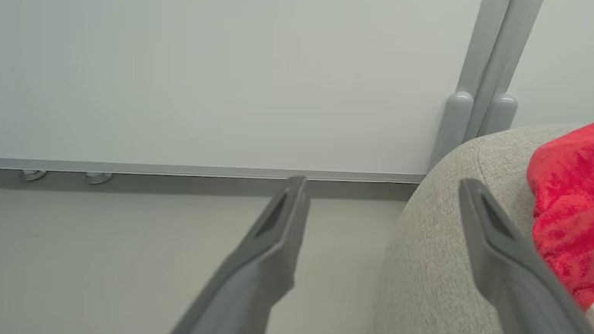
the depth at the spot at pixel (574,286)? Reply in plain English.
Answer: Seen from the camera, the spot at pixel (574,286) lies at a depth of 12.3 centimeters.
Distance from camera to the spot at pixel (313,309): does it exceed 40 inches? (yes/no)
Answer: No.
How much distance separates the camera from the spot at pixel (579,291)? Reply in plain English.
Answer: From the viewpoint of this photo, the spot at pixel (579,291) is 12.3 centimeters away.
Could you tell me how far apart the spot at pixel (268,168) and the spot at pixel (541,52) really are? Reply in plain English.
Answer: The spot at pixel (268,168) and the spot at pixel (541,52) are 40.3 centimeters apart.
